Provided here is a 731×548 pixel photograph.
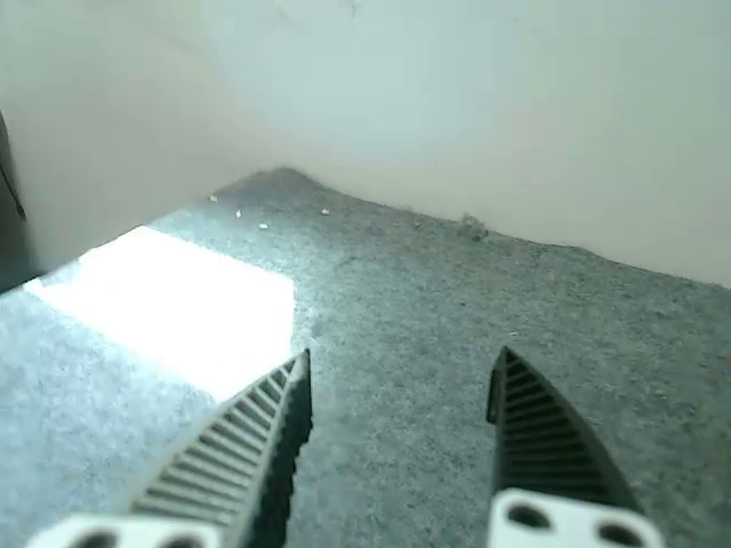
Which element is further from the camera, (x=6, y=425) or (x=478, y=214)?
(x=478, y=214)

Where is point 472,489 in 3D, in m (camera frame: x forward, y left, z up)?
(0.276, -0.057, -0.112)

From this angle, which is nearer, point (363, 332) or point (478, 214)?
point (363, 332)

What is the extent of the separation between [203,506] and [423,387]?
263 millimetres

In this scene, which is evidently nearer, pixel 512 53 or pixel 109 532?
pixel 109 532

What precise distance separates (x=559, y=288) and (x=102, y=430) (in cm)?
34.6

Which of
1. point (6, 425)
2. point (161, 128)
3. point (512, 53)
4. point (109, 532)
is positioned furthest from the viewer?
point (161, 128)

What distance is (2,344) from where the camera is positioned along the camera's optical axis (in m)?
0.341

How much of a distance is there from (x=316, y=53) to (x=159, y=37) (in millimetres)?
241

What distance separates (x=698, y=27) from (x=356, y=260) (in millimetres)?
301

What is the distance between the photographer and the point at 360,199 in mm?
593

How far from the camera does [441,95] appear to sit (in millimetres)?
486

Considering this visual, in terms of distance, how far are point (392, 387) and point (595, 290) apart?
203 mm

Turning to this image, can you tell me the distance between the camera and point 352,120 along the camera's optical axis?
1.821 ft

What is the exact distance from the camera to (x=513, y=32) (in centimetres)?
42.3

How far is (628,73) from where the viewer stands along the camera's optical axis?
0.396 meters

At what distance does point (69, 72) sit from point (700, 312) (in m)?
0.856

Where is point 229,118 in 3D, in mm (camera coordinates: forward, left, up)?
(650, 171, 201)

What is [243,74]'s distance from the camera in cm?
60.7

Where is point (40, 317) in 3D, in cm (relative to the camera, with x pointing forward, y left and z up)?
(36.2, 22.7, -2.8)

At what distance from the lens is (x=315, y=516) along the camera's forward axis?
0.860 feet

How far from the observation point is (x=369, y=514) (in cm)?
26.2

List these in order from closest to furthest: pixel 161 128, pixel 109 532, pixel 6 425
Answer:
pixel 109 532 → pixel 6 425 → pixel 161 128
